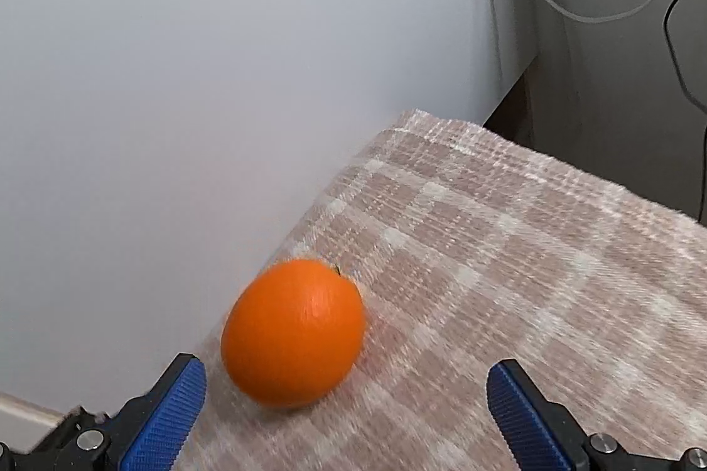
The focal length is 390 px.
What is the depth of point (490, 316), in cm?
17.5
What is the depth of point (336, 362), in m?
0.169
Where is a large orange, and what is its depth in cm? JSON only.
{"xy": [294, 331], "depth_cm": 15.9}
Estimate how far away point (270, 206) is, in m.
0.260
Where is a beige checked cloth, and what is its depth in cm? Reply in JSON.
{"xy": [482, 252], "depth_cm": 19.2}
